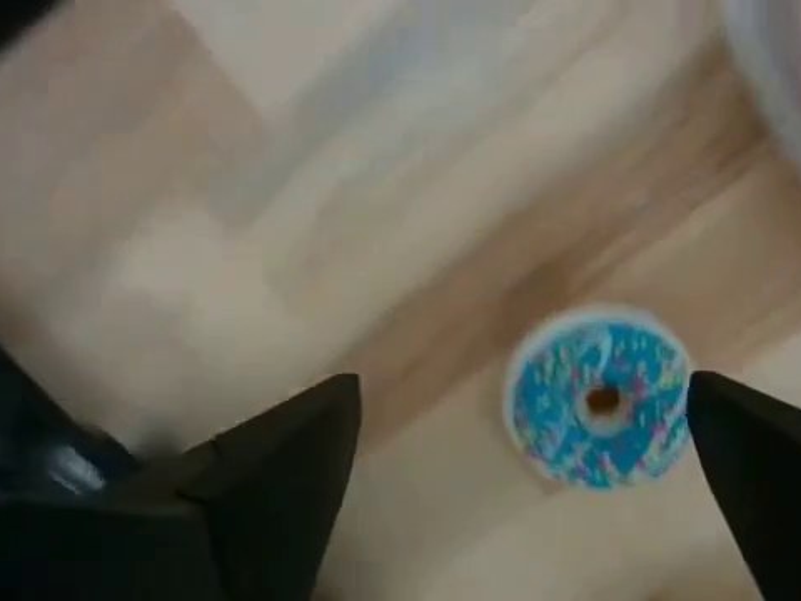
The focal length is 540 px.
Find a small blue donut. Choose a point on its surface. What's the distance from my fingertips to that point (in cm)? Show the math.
Where the fingertips would meet: pixel (529, 401), depth ≈ 11.0 cm
Small blue donut: pixel (603, 441), depth ≈ 13.9 cm
Ahead = object depth - fingertip depth = 13.9 - 11.0 = 2.9 cm
Right of the fingertips ≈ 2.2 cm
Down from the fingertips ≈ 1.6 cm
Distance = sqrt(ahead^2 + right^2 + down^2) = sqrt(2.9^2 + 2.2^2 + 1.6^2) = 4.0 cm
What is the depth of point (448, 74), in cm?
12.7
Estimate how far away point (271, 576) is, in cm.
7.2
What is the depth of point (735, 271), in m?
0.135
